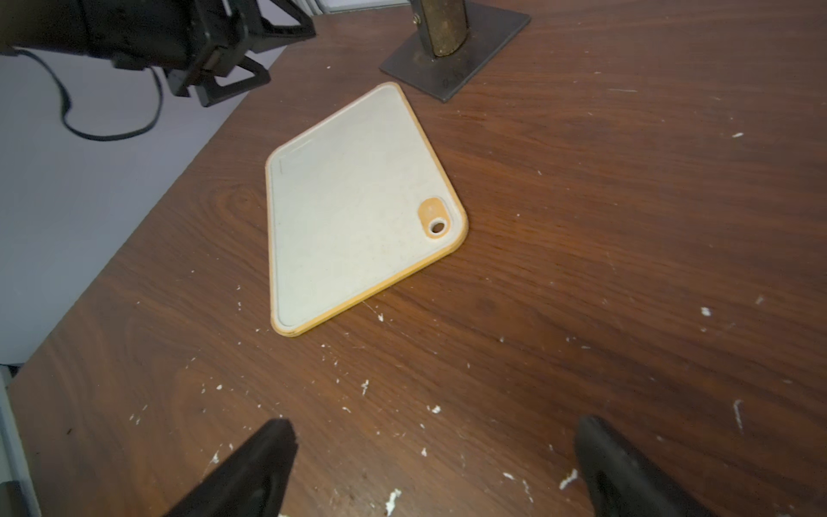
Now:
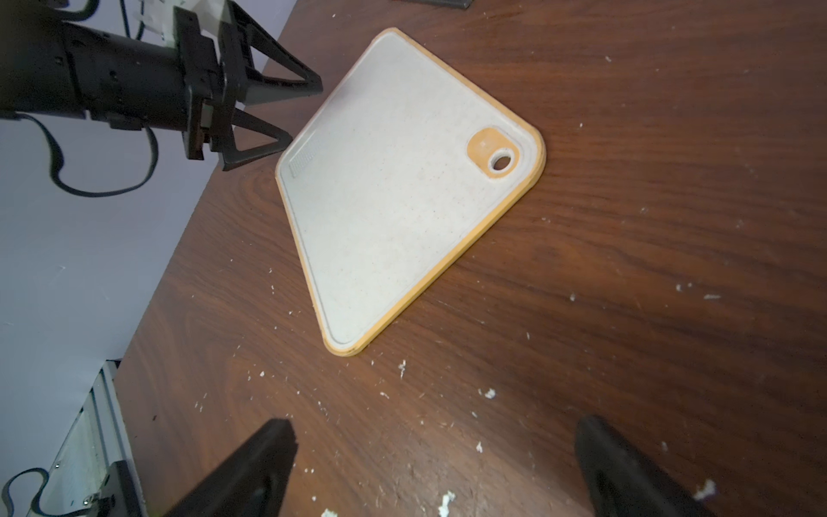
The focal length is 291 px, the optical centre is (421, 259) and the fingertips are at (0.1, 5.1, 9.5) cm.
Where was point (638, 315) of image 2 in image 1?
[542, 356]
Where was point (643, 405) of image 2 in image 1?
[540, 419]
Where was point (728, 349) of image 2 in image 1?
[591, 382]
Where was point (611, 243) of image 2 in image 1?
[530, 303]
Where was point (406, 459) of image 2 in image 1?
[361, 465]
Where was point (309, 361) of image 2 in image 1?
[273, 377]
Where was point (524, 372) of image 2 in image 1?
[463, 393]
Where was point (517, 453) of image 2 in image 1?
[452, 456]
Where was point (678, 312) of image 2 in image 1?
[566, 355]
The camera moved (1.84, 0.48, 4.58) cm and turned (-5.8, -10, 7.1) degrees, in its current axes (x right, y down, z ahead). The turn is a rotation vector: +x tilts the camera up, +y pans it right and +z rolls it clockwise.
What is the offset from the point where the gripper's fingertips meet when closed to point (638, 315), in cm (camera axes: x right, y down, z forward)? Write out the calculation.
Match in image 1: (542, 356)
Lens distortion: small
With the camera's turn undone = (542, 356) rotated by (5.8, 10, -7.1) degrees = (613, 312)
Disparity in x = 613 - 638 = -25 px
Pixels from centre = 613 - 421 = 192 px
Depth = (focal length × move right - pixels from centre × move ahead) / disparity = (291 × 1.84 - 192 × 4.58) / (-25) = (535.44 - 879.36) / (-25) = -343.92 / (-25) = 13.8 cm
Right of the camera ≈ 10.3 cm
Down from the camera ≈ 2.5 cm
Offset = (right, down, depth) - fingertips = (10.3, 2.5, 13.8) - (0.1, 5.1, 9.5) = (10.2, -2.6, 4.3) cm
Between the fingers? no
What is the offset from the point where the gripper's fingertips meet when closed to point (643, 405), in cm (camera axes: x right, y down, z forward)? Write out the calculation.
Match in image 1: (540, 419)
Lens distortion: small, but non-square pixels can throw off triangulation
Depth by eye ≈ 11.9 cm
Right of the camera ≈ 9.1 cm
Down from the camera ≈ 5.6 cm
Offset = (right, down, depth) - fingertips = (9.1, 5.6, 11.9) - (0.1, 5.1, 9.5) = (9.0, 0.5, 2.4) cm
Between the fingers? no
